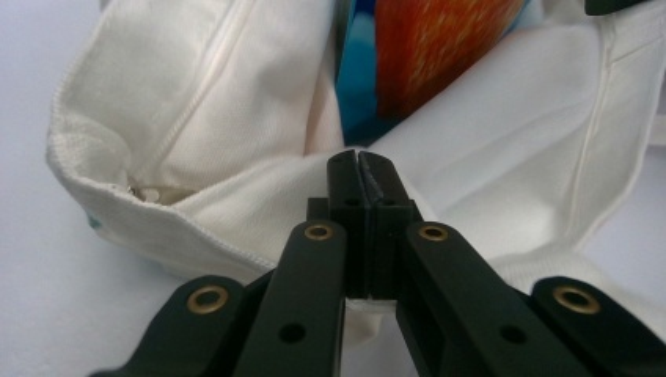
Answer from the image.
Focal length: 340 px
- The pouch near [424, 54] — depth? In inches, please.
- Around 5.0 in.
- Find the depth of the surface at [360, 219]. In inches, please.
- The camera is 3.3 in from the surface at [360, 219].
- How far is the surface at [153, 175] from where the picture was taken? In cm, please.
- Somewhere near 12.9 cm.
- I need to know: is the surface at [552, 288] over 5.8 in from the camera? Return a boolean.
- false
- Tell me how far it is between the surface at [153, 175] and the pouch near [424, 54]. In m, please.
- 0.113 m
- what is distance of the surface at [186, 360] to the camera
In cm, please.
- I'd estimate 4.9 cm.
